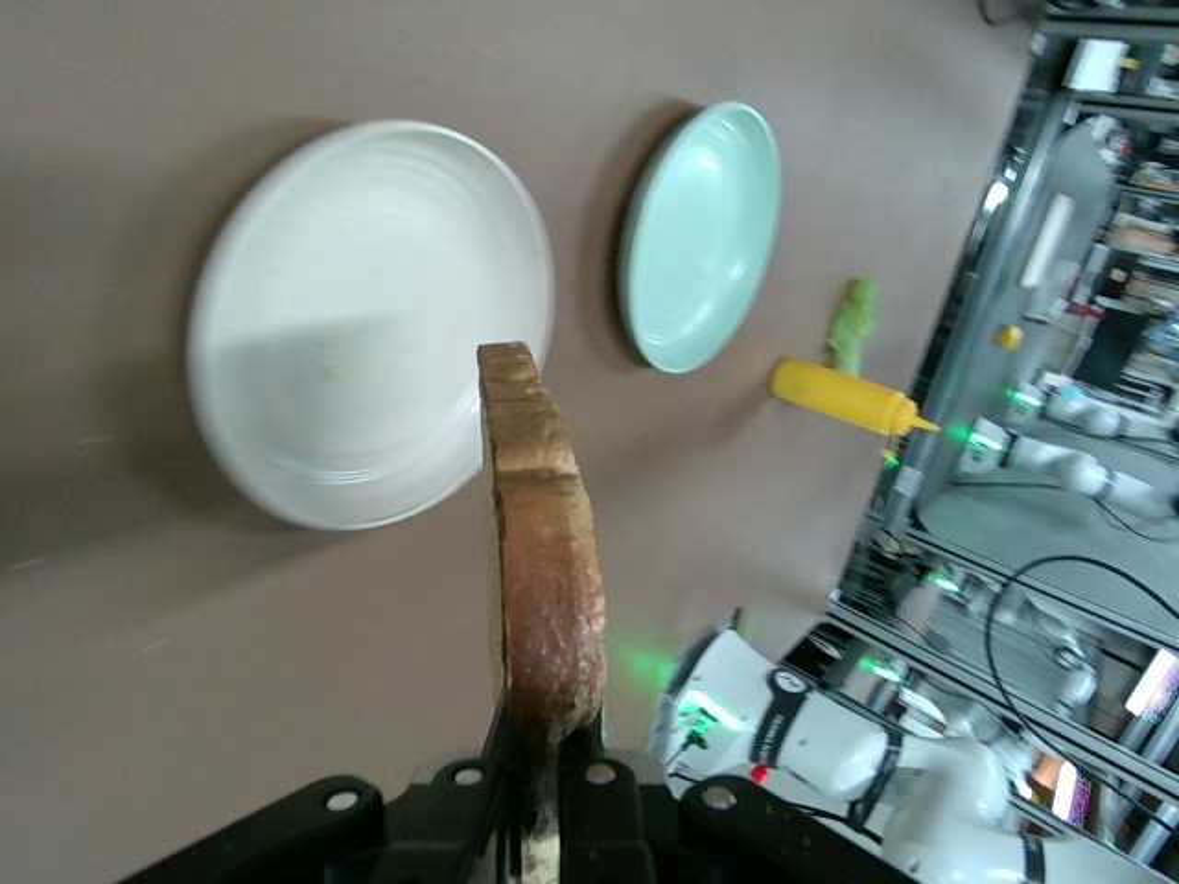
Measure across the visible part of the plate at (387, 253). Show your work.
Real size: about 20.0 cm
Opposite edges: (260, 504), (472, 141)
Apparent size = sqrt((472 - 260)^2 + (504 - 141)^2) = 420 px
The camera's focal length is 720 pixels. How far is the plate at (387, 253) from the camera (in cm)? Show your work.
Depth = focal length * real size / apparent size = 720 * 20.0 / 420 = 34.3 cm
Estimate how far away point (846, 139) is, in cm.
74.5
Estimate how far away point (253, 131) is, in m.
0.284
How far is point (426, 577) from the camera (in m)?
0.472
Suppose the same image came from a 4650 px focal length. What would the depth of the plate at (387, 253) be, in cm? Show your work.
Depth = focal length * real size / apparent size = 4650 * 20.0 / 420 = 221.4 cm
